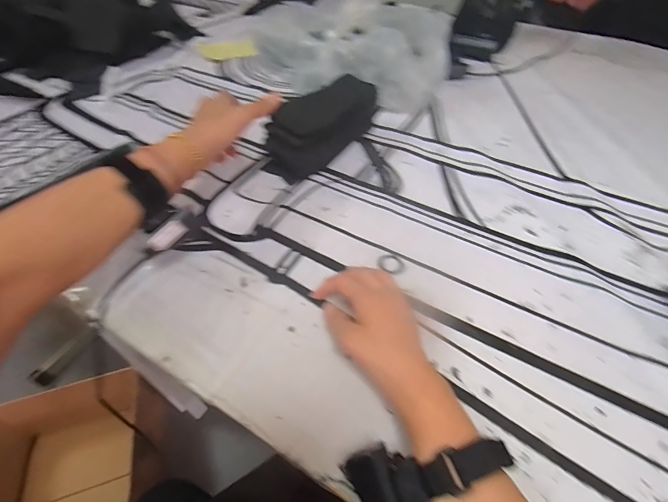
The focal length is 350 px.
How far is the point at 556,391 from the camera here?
0.322 metres

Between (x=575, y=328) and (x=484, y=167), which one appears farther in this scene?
(x=484, y=167)

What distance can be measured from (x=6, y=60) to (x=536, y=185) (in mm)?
1322

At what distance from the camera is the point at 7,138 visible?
64.4cm

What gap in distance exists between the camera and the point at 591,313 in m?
0.370

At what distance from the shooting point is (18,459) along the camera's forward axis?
0.908m

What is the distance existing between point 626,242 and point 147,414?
1114mm

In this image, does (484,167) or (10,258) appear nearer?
(10,258)

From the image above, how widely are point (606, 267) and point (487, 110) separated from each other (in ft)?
1.106

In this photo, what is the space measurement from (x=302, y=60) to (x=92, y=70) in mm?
525

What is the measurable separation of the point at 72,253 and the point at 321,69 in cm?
51.5

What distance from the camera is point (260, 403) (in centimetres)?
31.5

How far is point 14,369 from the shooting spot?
108.2 cm

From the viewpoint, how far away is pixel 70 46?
91.1 cm

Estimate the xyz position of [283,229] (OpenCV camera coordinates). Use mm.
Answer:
(-65, -27, 455)

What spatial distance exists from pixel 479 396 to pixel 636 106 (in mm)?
675

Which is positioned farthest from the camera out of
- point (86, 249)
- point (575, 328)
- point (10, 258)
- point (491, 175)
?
point (491, 175)

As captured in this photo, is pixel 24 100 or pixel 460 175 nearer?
pixel 460 175

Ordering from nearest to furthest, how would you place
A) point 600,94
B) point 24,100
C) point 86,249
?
point 86,249
point 600,94
point 24,100

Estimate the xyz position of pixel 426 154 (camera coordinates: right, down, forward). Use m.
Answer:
(0.147, -0.152, 0.556)

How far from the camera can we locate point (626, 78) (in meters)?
0.724

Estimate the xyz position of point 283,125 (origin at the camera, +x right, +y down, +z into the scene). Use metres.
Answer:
(-0.070, -0.173, 0.485)

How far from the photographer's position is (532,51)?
80.8 cm
